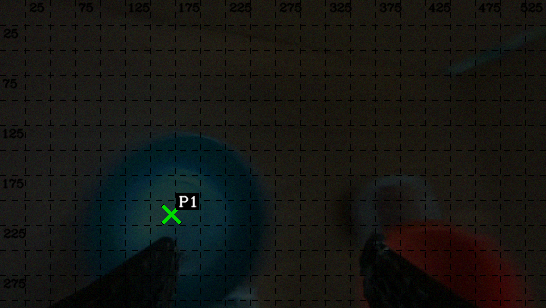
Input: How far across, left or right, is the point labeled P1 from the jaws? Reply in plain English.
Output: I'd say 114 millimetres left.
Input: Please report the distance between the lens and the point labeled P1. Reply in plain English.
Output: Roughly 307 millimetres.
